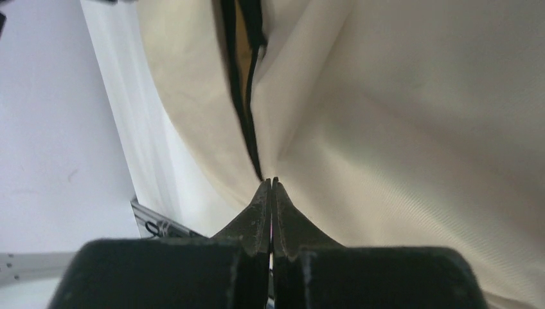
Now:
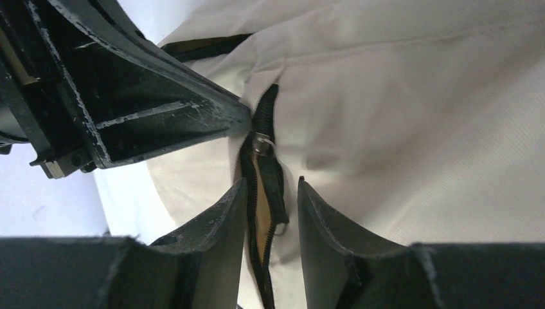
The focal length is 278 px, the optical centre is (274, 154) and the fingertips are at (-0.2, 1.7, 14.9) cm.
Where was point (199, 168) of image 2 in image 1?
[193, 57]
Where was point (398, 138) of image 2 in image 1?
out of view
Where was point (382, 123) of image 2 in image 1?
out of view
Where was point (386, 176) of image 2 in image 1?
out of view
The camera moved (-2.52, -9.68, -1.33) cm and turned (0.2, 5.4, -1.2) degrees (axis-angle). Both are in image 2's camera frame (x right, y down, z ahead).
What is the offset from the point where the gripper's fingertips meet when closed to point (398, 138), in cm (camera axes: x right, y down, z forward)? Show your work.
Same point in image 1: out of view, so can't triangulate
Depth by eye ≈ 13.9 cm
Right of the camera = (x - centre x) * depth / focal length = (398 - 274) * 13.9 / 278 = 6.2 cm
Down from the camera = (y - centre y) * depth / focal length = (138 - 154) * 13.9 / 278 = -0.8 cm
From the fingertips = (right, down, depth) - fingertips = (6.2, -0.8, 13.9) - (-0.2, 1.7, 14.9) = (6.4, -2.5, -1.0) cm
Between the fingers? no
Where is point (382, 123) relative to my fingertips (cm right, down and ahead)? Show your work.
Same point in image 1: out of view, so can't triangulate
Depth by eye ≈ 14.1 cm
Right of the camera = (x - centre x) * depth / focal length = (382 - 274) * 14.1 / 278 = 5.5 cm
Down from the camera = (y - centre y) * depth / focal length = (123 - 154) * 14.1 / 278 = -1.6 cm
From the fingertips = (right, down, depth) - fingertips = (5.5, -1.6, 14.1) - (-0.2, 1.7, 14.9) = (5.7, -3.3, -0.8) cm
Between the fingers? no
